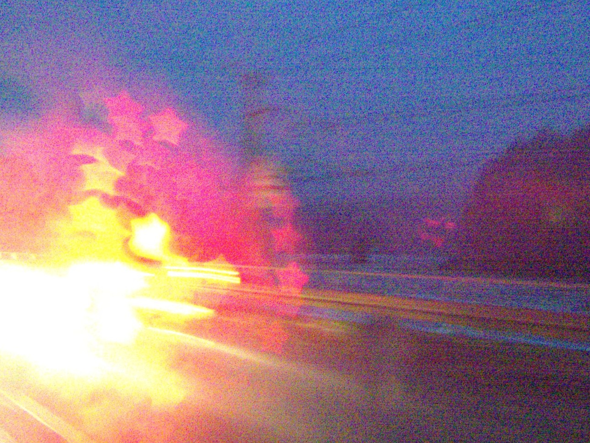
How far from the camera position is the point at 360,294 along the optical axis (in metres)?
6.97

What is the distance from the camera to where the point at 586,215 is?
4267cm

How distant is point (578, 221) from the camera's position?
140 ft

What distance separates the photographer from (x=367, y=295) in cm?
677

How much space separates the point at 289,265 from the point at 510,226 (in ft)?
201

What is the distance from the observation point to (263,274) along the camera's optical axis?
17.4 ft

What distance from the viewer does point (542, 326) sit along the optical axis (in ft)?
67.0

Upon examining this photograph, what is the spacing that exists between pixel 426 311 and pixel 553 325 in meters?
5.99

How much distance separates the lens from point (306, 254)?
876 cm

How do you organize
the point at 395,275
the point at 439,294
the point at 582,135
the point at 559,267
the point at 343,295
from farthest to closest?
1. the point at 559,267
2. the point at 582,135
3. the point at 439,294
4. the point at 395,275
5. the point at 343,295

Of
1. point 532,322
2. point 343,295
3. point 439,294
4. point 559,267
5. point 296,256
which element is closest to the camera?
point 343,295

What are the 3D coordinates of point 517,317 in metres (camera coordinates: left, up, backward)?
(-10.88, -4.57, -21.97)

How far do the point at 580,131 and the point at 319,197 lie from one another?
4867 cm

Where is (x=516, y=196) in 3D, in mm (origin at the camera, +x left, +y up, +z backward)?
(-29533, 3264, -60166)

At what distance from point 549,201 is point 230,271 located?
185ft

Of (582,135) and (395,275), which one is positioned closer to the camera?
(395,275)

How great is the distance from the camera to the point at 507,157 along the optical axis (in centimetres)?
6721

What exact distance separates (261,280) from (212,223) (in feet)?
12.9

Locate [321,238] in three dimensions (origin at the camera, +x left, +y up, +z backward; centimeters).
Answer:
(-52, -32, -889)

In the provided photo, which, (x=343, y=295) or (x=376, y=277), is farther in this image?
(x=376, y=277)

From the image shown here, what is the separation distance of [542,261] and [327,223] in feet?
181

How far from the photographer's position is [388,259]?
26.3ft

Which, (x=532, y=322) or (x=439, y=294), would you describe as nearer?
(x=532, y=322)
